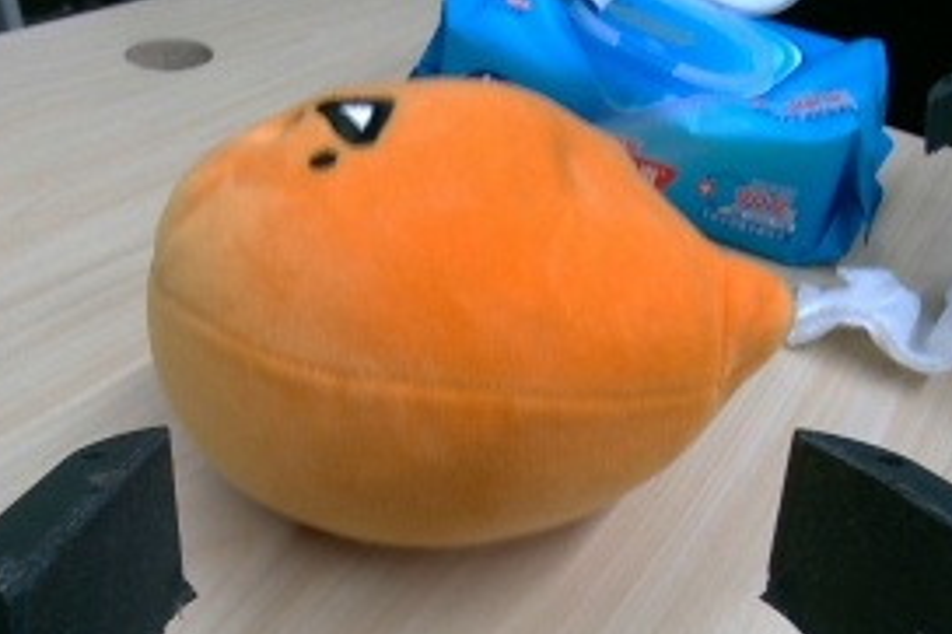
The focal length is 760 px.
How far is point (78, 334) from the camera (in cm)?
26.0
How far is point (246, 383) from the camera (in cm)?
15.3
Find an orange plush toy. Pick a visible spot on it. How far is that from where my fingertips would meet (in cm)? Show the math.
Where the fingertips would meet: at (478, 460), depth ≈ 11.2 cm
Orange plush toy: at (456, 334), depth ≈ 14.2 cm
Ahead = object depth − fingertip depth = 14.2 − 11.2 = 3.0 cm
Right of the fingertips ≈ -0.1 cm
Down from the fingertips ≈ -2.2 cm
Straight-line distance = √(ahead² + right² + down²) = √(3.0² + (-0.1)² + (-2.2)²) = 3.7 cm
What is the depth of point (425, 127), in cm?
15.1
